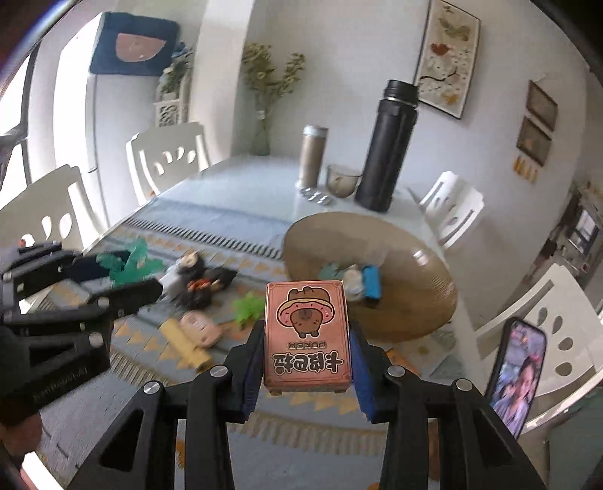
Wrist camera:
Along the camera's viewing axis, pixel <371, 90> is 73.1 centimeters out.
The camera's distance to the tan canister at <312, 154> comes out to 60.3 centimeters.
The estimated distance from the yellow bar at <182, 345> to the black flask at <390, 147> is 59.3 centimeters.
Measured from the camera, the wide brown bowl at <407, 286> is 36.0 centimeters away.
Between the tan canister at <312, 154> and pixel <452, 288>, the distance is 50.8 centimeters.
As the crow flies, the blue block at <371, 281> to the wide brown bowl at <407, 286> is 6.5 centimeters.
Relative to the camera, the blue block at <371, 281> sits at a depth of 36.3 centimeters.
